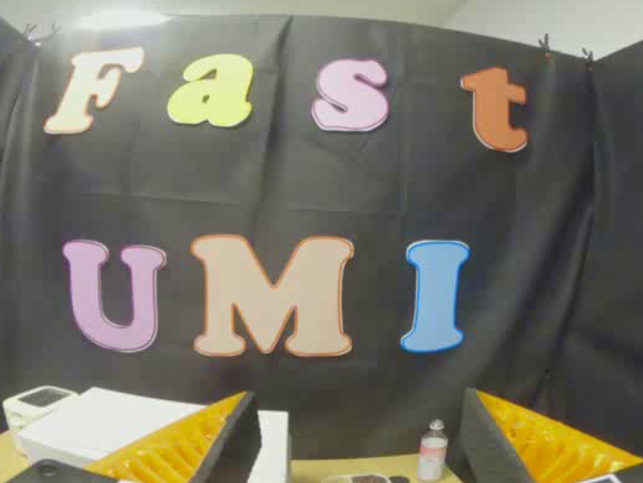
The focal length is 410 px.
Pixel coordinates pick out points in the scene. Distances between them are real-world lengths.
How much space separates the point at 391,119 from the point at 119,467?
96.5 centimetres

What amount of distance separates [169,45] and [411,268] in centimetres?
94.0

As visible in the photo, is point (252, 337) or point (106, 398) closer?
point (106, 398)

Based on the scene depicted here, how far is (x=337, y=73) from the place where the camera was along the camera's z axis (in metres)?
0.916

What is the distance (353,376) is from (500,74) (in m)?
0.993

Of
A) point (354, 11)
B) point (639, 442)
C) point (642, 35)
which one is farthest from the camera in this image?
point (354, 11)

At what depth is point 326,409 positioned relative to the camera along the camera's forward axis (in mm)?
885

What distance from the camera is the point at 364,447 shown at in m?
0.894

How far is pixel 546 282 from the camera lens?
3.108 feet

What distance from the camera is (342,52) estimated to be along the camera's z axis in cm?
92.3

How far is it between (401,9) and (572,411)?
8.258 ft

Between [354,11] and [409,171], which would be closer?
[409,171]

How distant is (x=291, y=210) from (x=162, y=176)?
0.330 meters

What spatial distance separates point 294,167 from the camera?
0.901 meters

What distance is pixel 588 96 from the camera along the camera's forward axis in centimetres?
93.8

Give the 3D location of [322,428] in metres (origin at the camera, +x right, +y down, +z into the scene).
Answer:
(-0.007, 0.524, 0.883)

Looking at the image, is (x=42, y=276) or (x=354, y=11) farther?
(x=354, y=11)

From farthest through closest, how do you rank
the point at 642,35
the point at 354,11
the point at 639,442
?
the point at 354,11 > the point at 642,35 > the point at 639,442

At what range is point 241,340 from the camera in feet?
2.851

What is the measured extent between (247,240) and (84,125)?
58.4cm

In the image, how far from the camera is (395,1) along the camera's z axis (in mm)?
1978

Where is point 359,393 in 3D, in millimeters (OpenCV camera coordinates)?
(86, 420, 894)

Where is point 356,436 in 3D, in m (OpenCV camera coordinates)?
(0.076, 0.564, 0.892)
